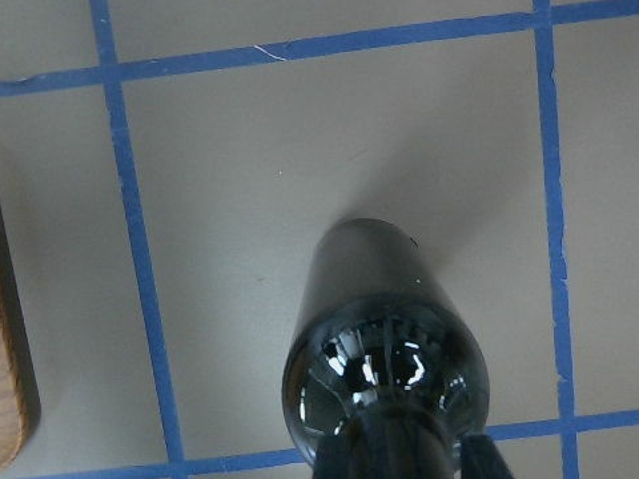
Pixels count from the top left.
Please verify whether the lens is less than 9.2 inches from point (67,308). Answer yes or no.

No.

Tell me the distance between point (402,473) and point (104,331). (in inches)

Around 11.1 inches.

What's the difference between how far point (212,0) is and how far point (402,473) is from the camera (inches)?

Around 8.1 inches.

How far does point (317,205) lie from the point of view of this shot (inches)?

Around 14.2 inches.

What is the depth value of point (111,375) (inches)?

Around 15.2 inches.

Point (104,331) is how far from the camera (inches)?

Around 15.0 inches.

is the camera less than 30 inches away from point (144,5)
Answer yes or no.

Yes.

